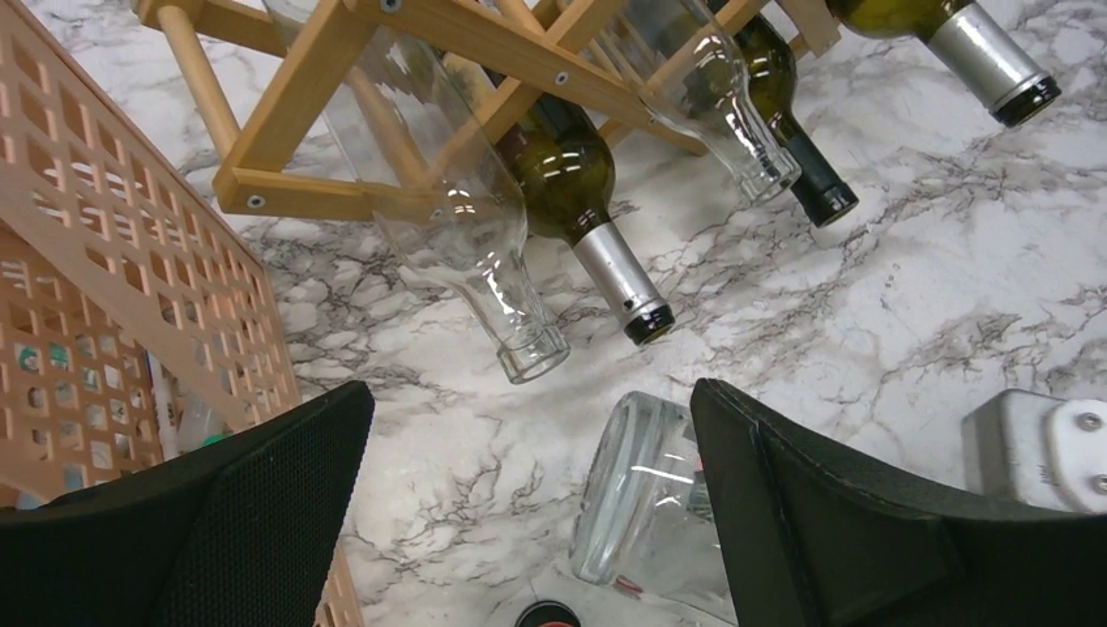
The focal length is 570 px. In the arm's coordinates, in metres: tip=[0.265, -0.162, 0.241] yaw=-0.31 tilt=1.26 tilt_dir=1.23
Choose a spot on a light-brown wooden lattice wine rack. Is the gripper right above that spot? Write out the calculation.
Light-brown wooden lattice wine rack: at (524, 42)
Spot straight below the gripper: (512, 484)
Offset right in the picture: about -0.004 m
Offset up in the picture: about 0.160 m
Picture right, in the arm's axes = (cos(yaw), sin(yaw)) = (cos(-0.31), sin(-0.31)) = (0.952, -0.305)
Picture up, in the arm's axes = (-sin(yaw), cos(yaw)) = (0.305, 0.952)
Move = offset right * picture right + offset up * picture up = -0.004 * (0.952, -0.305) + 0.160 * (0.305, 0.952) = (0.045, 0.154) m
Target = tip + move = (0.265, -0.162) + (0.045, 0.154) = (0.310, -0.008) m
Distance to move = sqrt(0.045^2 + 0.154^2) = 0.160 m
Lined up (within 0.02 m)? 0.160 >= 0.02, so no
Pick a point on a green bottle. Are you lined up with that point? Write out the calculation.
Green bottle: at (986, 45)
Spot straight below the gripper: (512, 484)
Offset right in the picture: about 0.248 m
Offset up in the picture: about 0.215 m
Picture right, in the arm's axes = (cos(yaw), sin(yaw)) = (cos(-0.31), sin(-0.31)) = (0.952, -0.305)
Picture up, in the arm's axes = (-sin(yaw), cos(yaw)) = (0.305, 0.952)
Move = offset right * picture right + offset up * picture up = 0.248 * (0.952, -0.305) + 0.215 * (0.305, 0.952) = (0.302, 0.129) m
Target = tip + move = (0.265, -0.162) + (0.302, 0.129) = (0.567, -0.033) m
Distance to move = sqrt(0.302^2 + 0.129^2) = 0.328 m
Lined up (within 0.02 m)? 0.328 >= 0.02, so no
